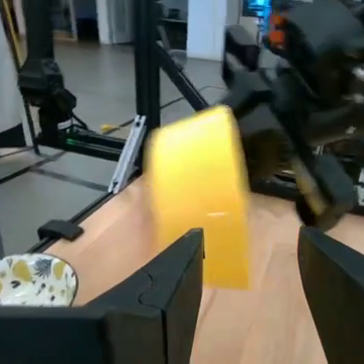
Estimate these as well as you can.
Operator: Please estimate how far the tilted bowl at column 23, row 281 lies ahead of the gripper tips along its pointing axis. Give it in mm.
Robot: 182
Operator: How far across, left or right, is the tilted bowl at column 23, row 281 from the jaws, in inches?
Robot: left: 8.3
